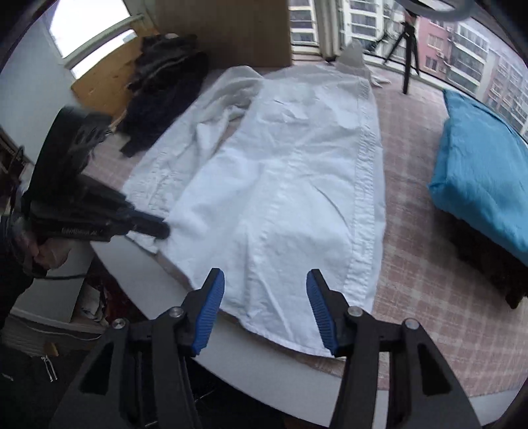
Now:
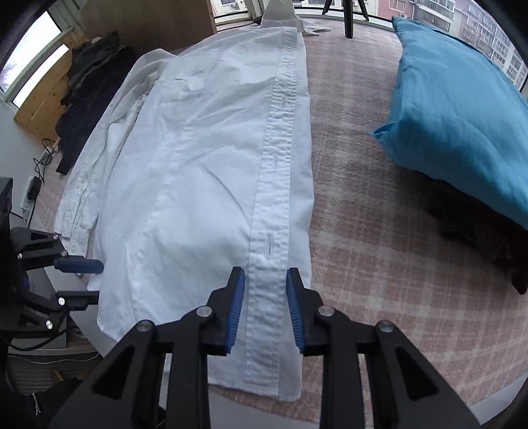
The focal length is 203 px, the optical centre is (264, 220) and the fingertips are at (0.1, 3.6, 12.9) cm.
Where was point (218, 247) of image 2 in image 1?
[333, 243]
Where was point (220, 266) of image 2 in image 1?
[332, 255]
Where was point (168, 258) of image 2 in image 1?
[292, 243]
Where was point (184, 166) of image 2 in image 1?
[297, 179]
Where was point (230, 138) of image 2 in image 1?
[333, 169]
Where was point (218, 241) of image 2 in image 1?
[334, 239]
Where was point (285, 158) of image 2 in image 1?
[370, 192]
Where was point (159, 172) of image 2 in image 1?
[276, 177]
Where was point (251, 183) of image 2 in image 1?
[350, 206]
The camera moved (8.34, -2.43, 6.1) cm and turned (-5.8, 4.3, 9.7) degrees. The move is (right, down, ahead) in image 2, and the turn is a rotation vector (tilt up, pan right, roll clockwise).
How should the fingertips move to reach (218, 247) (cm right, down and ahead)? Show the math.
Match in image 1: (333, 243)
Lens distortion: small
Corrected for the turn = (333, 243) rotated by (5.8, -4.3, -9.7) degrees = (317, 212)
Disparity in x = 317 − 218 = 99 px
Pixels from centre = 317 − 264 = 53 px
Depth = (focal length × move right − pixels from centre × move ahead) ÷ disparity = (203 × 8.34 − 53 × 6.1) ÷ 99 = (1693.02 − 323.3) ÷ 99 = 1369.72 ÷ 99 = 13.8 cm
Right of the camera = (x − centre x) × depth ÷ focal length = (218 − 264) × 13.8 ÷ 203 = -3.1 cm
Down from the camera = (y − centre y) × depth ÷ focal length = (247 − 220) × 13.8 ÷ 203 = 1.8 cm
From the fingertips = (right, down, depth) − fingertips = (-3.1, 1.8, 13.8) − (0.1, 3.6, 12.9) = (-3.2, -1.8, 0.9) cm
Would the fingertips close on that exact spot? maybe
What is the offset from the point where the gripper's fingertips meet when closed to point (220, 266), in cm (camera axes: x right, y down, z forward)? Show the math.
Match in image 1: (332, 255)
Lens distortion: small
Corrected for the turn = (332, 255) rotated by (5.8, -4.3, -9.7) degrees = (318, 223)
Disparity in x = 318 − 220 = 98 px
Pixels from centre = 318 − 264 = 54 px
Depth = (focal length × move right − pixels from centre × move ahead) ÷ disparity = (203 × 8.34 − 54 × 6.1) ÷ 98 = (1693.02 − 329.4) ÷ 98 = 1363.62 ÷ 98 = 13.9 cm
Right of the camera ≈ -3.1 cm
Down from the camera ≈ 3.3 cm
From the fingertips = (right, down, depth) − fingertips = (-3.1, 3.3, 13.9) − (0.1, 3.6, 12.9) = (-3.2, -0.3, 1.0) cm
Would the fingertips close on that exact spot? maybe
